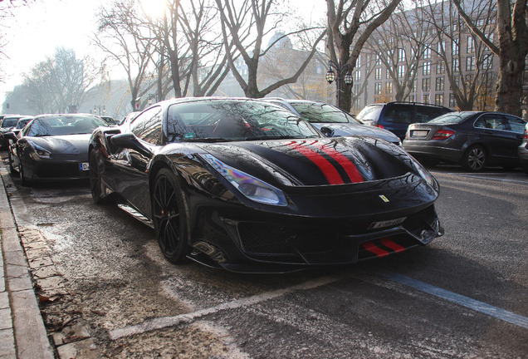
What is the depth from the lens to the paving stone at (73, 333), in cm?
242.8
